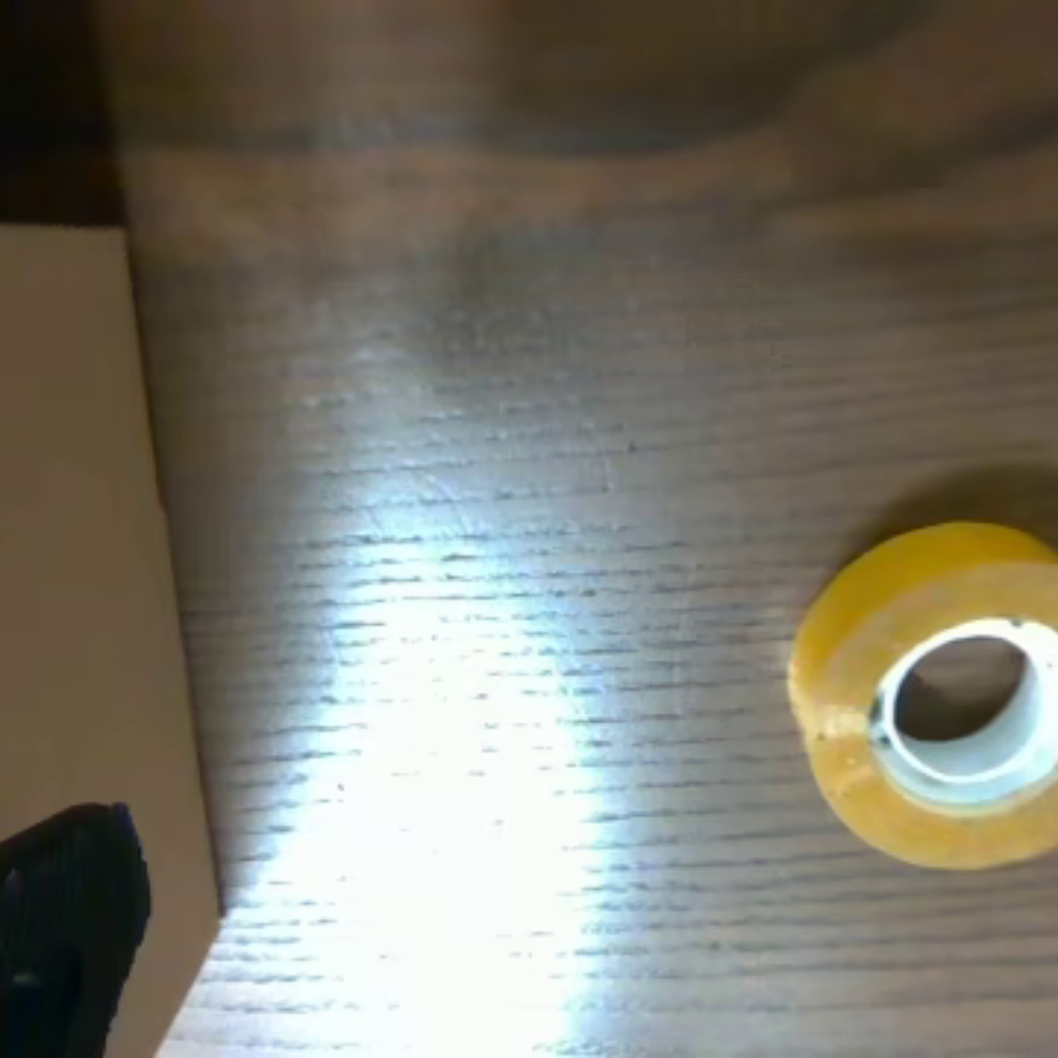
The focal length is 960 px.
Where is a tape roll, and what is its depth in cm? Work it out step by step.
Pixel: (971, 803)
Edge pixels: (920, 529), (1029, 855)
Apparent span = sqrt((1029 - 920)^2 + (855 - 529)^2) = 344 px
True span: about 5.8 cm
Distance from the camera = focal length * true span / apparent span = 960 * 5.8 / 344 = 16.2 cm
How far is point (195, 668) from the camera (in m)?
0.172
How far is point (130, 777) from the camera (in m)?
0.151
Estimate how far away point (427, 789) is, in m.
0.178
